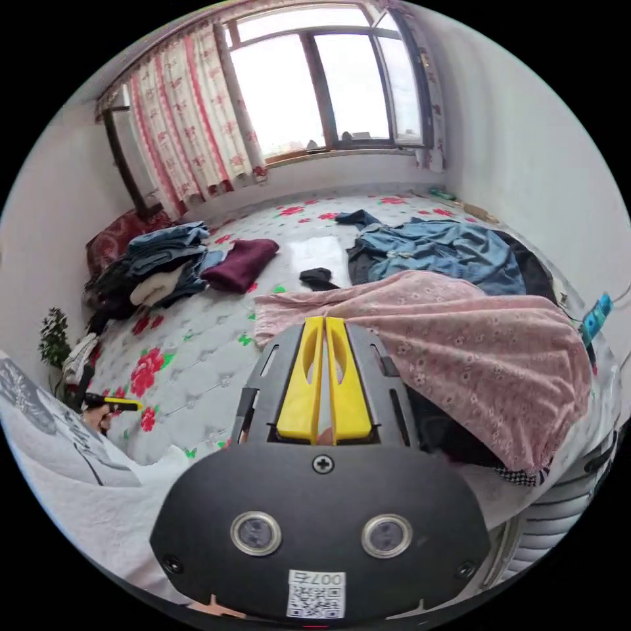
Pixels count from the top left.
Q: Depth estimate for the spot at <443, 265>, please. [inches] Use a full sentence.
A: The distance between the camera and the spot at <443, 265> comes out to 15.2 inches.
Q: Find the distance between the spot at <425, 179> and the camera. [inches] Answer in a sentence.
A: Along the camera's viewing axis, the spot at <425, 179> is 46.4 inches out.
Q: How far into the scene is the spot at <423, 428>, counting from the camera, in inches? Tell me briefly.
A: The depth at the spot at <423, 428> is 8.8 inches.
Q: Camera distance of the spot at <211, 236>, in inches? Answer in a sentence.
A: The camera sees the spot at <211, 236> at a depth of 47.9 inches.
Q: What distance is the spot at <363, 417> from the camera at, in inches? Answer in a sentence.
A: Looking through the camera, the spot at <363, 417> is about 2.4 inches away.
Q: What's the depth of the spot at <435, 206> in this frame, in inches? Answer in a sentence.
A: The range from the camera to the spot at <435, 206> is 38.9 inches.
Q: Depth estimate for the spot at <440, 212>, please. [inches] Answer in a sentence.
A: The spot at <440, 212> lies at roughly 35.7 inches from the camera.
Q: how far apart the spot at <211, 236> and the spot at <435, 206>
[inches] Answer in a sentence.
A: A straight line from the spot at <211, 236> to the spot at <435, 206> would be 66.0 inches long.
